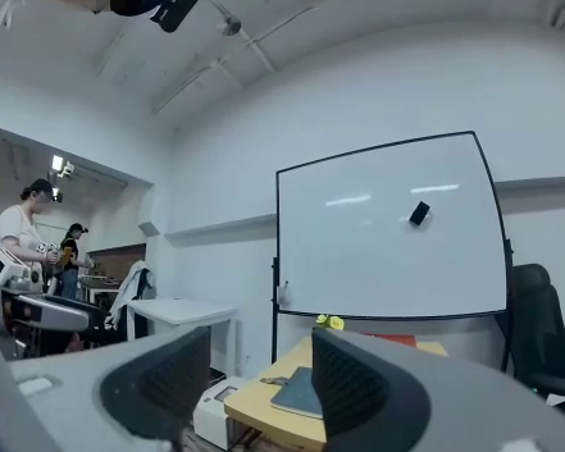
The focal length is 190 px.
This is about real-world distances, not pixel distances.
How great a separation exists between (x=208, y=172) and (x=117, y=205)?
326.2cm

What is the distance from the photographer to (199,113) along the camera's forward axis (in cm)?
237.8

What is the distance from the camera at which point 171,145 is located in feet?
8.156

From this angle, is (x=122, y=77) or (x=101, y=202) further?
(x=101, y=202)

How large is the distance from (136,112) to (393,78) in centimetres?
291.7

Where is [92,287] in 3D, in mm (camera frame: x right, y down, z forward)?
(-2506, 814, 1825)

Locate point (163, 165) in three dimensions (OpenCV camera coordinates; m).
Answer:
(-1.622, -0.854, 2.344)

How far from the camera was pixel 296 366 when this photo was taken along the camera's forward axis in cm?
59.4

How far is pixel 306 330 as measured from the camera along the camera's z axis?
1.281 metres

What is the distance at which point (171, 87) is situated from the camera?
2.014m

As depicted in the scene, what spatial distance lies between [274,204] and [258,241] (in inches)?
14.98

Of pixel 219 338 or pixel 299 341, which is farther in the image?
pixel 219 338

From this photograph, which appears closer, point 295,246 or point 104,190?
point 295,246

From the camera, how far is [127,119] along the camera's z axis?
6.119ft

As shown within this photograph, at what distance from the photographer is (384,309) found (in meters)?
0.860

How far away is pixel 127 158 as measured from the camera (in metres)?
1.880

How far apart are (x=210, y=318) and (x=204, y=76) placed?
2.485 m

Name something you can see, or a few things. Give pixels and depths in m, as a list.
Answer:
- notebook (297, 393): 0.425 m
